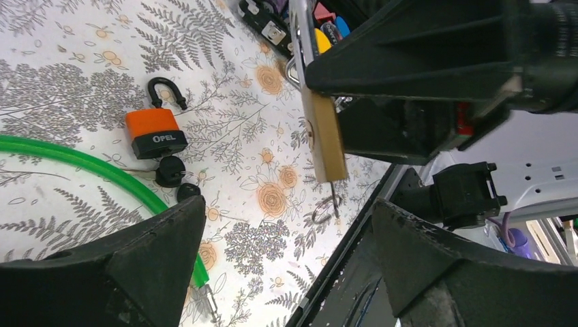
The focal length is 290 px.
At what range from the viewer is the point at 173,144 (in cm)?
27.0

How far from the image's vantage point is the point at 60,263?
0.061 metres

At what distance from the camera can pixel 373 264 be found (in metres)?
0.419

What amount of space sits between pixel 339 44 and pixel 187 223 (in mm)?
103

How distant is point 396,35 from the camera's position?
0.419 ft

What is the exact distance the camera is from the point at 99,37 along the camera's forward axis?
0.282 metres

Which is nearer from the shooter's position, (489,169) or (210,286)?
(210,286)

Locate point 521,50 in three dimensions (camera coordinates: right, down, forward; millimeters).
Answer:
(83, -42, 104)

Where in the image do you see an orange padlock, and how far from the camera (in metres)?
[155,133], 0.262 metres

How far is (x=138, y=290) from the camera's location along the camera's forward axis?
8.5cm

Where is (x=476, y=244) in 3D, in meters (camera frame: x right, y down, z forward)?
(0.056, 0.023, 0.086)

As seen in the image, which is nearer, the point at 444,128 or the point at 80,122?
the point at 444,128

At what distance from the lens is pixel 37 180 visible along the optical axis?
21.9cm

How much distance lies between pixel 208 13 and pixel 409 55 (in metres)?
0.337

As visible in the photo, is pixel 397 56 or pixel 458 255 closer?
pixel 458 255

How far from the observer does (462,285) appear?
7.0cm

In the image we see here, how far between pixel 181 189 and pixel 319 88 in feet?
0.654

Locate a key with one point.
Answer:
(334, 194)

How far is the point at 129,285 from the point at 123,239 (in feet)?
0.049
